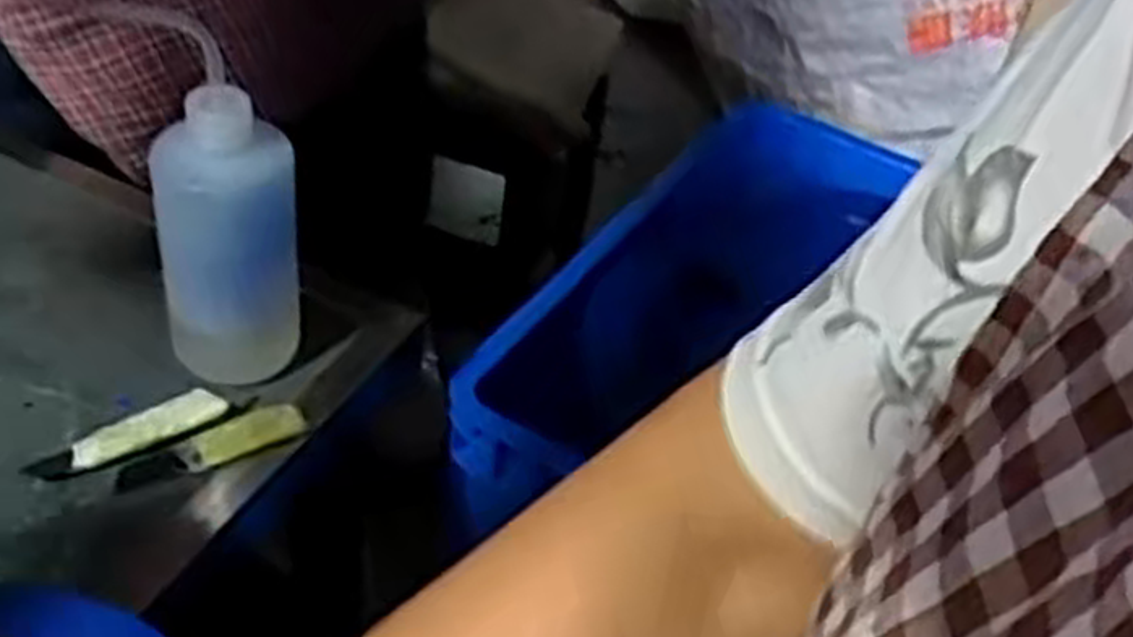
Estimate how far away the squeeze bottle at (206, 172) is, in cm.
64.7
